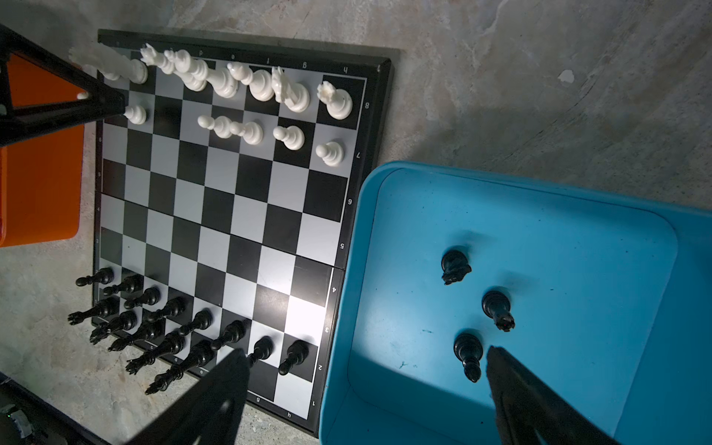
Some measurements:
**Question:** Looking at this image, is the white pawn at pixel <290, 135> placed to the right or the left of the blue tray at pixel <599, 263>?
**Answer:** left

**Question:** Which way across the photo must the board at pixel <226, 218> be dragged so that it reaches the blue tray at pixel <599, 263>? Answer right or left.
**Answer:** right

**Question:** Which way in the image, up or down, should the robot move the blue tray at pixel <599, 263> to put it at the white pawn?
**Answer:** up

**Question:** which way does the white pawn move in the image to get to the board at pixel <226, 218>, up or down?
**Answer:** down

